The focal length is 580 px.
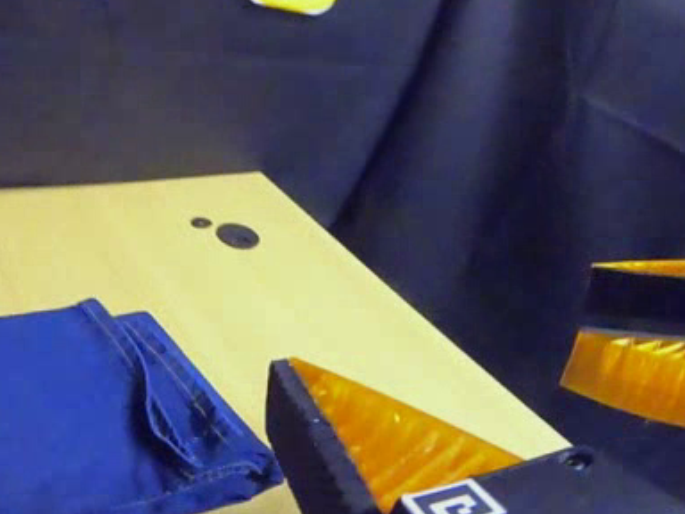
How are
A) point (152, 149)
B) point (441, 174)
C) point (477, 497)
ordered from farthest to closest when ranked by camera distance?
point (441, 174), point (152, 149), point (477, 497)

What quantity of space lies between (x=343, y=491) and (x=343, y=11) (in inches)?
26.06

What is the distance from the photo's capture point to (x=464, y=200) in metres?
0.93

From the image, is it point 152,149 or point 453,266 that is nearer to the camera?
point 152,149

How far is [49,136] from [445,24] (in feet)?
2.00

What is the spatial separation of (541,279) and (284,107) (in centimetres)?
52.5

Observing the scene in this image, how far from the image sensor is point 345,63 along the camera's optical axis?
0.71 meters

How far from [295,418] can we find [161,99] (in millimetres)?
536

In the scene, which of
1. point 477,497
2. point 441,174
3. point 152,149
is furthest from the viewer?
point 441,174

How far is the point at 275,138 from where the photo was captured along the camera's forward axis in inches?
29.14

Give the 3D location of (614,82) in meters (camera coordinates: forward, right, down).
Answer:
(0.775, 0.437, -0.253)

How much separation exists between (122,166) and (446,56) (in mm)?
527

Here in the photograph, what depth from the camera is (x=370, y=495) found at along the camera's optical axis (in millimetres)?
93

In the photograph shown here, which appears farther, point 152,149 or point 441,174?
point 441,174

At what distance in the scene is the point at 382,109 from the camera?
0.83m

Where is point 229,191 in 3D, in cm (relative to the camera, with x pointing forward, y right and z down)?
(73.0, -14.8, -9.6)

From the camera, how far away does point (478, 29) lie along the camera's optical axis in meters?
0.80

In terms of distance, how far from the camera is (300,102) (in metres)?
0.71

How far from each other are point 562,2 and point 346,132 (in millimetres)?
412

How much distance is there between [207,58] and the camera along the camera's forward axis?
0.57 meters

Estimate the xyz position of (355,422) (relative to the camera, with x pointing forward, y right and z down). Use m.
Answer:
(0.119, 0.005, 0.040)

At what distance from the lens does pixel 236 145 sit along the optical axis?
0.70 meters
